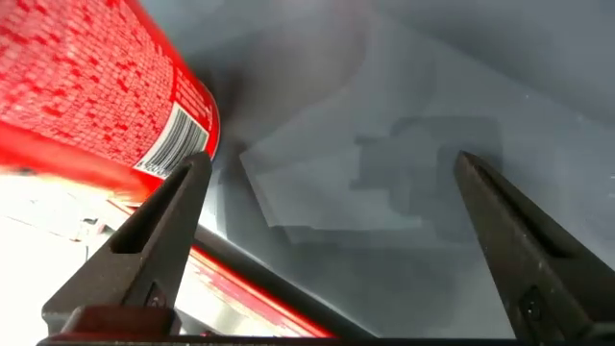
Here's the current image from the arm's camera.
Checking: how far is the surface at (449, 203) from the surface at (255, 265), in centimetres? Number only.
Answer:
8.9
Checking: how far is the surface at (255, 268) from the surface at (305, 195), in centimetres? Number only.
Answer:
3.8
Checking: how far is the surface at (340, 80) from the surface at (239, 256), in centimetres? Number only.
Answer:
9.4
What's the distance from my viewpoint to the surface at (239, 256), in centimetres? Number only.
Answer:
13.5
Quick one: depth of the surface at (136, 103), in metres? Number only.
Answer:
0.091
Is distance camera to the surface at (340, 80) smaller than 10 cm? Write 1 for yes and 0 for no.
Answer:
0
